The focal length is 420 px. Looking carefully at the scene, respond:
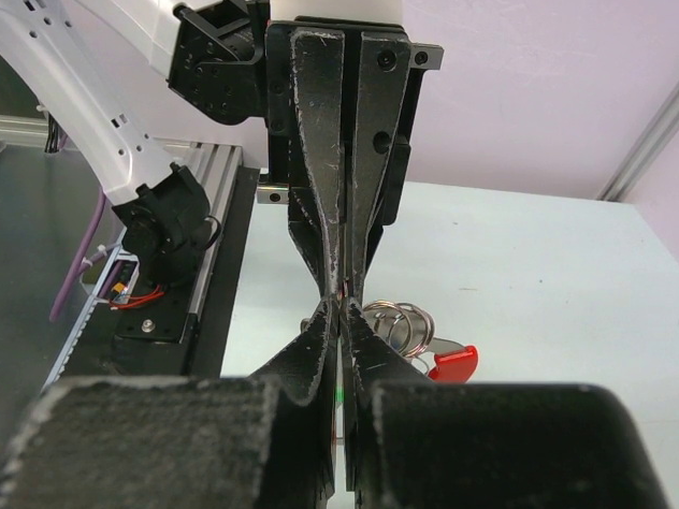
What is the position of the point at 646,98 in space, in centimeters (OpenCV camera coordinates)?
(51.1, -26.1, 69.0)

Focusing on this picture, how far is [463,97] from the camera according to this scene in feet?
2.250

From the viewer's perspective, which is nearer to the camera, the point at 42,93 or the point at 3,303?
the point at 42,93

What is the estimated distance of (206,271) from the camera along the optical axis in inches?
21.53

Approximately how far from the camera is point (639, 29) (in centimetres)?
61.5

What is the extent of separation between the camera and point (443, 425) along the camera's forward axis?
3.2cm

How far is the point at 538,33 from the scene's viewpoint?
2.023 ft

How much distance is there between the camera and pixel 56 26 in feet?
1.180

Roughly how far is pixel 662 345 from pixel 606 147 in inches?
14.95

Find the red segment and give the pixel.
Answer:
(457, 364)

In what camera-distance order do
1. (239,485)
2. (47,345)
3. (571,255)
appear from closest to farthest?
(239,485), (47,345), (571,255)

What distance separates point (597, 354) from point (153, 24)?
0.596m

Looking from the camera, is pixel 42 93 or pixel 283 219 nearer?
pixel 42 93

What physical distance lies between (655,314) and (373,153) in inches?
24.18

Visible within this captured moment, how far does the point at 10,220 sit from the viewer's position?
1.863 feet

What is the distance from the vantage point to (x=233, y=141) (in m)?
0.740

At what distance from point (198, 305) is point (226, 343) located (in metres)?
0.061

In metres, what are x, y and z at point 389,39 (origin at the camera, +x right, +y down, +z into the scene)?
(0.020, -0.088, 0.172)
